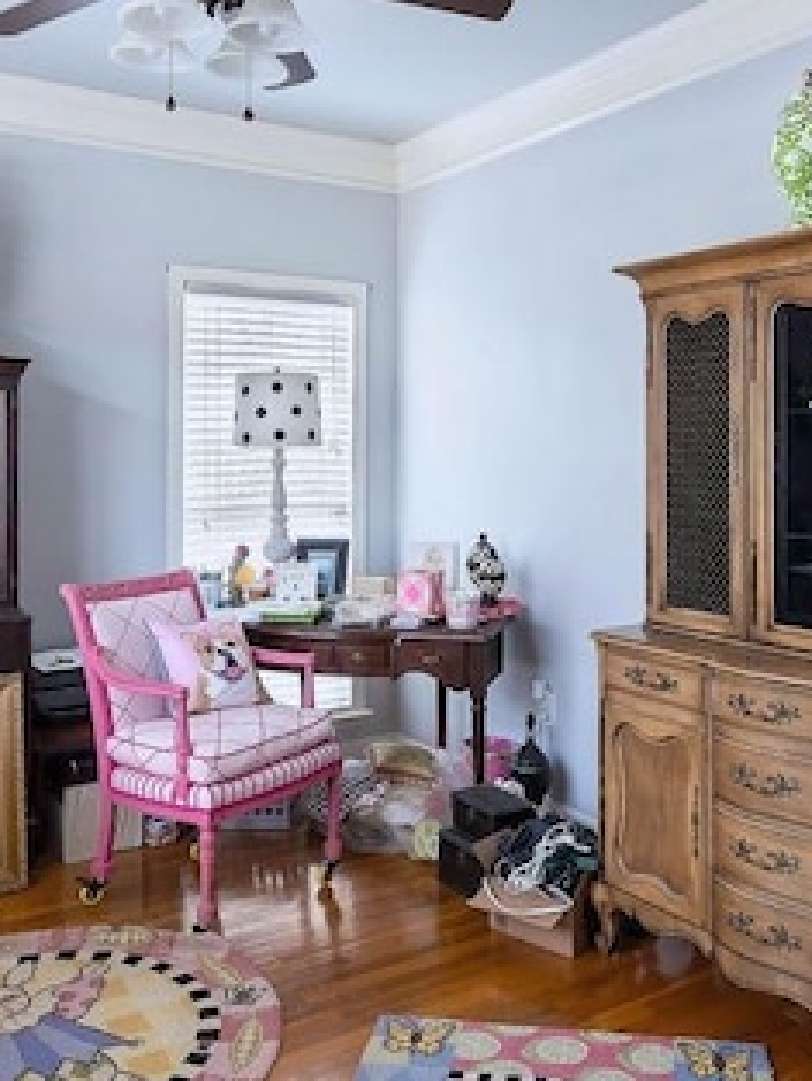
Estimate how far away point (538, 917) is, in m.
2.96
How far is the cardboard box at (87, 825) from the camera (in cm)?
356.6
